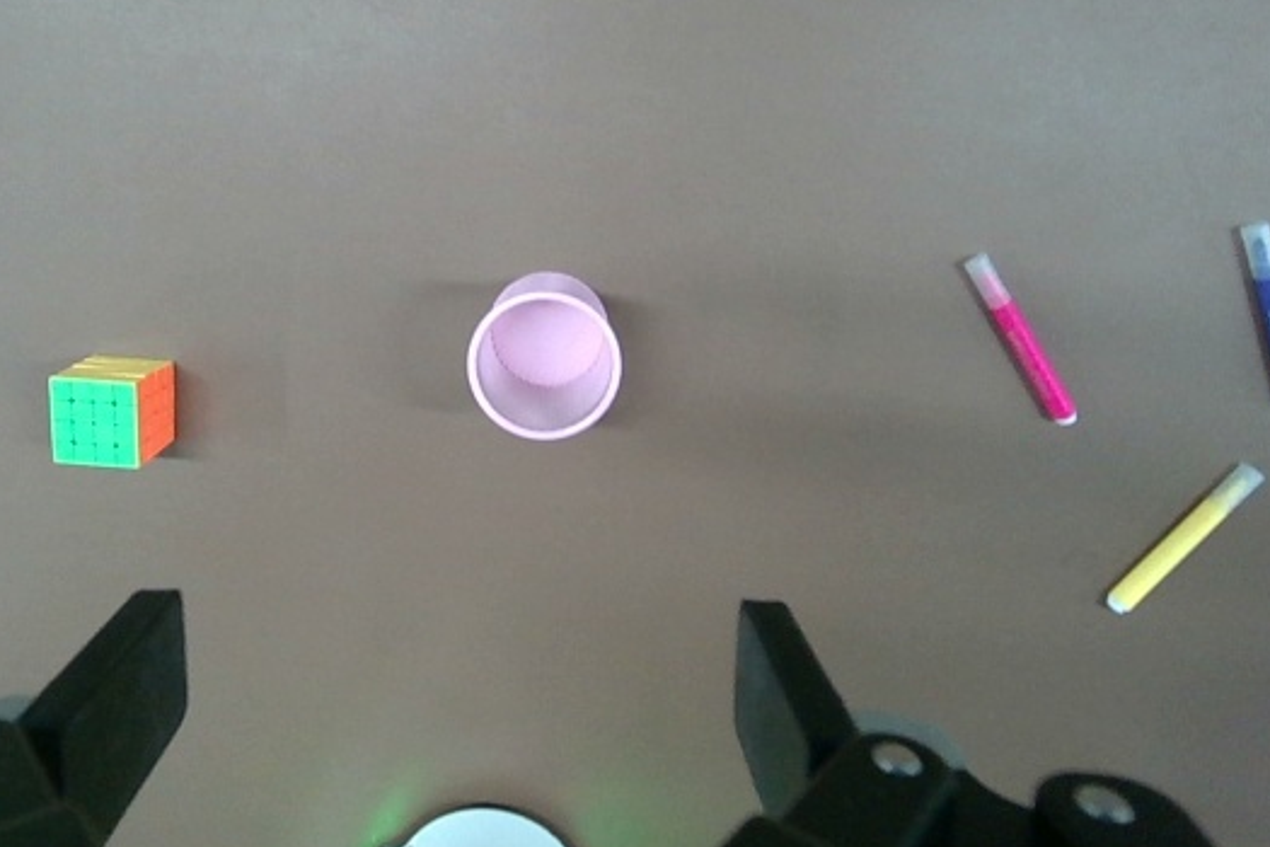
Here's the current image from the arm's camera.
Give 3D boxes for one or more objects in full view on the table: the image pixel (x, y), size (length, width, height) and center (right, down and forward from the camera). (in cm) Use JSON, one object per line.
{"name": "puzzle cube", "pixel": [105, 410], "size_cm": [7.0, 6.6, 5.8], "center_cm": [-35.1, -1.2, 60.9]}
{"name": "purple cup", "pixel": [545, 361], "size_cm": [9.5, 9.2, 9.6], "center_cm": [-5.6, -4.8, 59.5]}

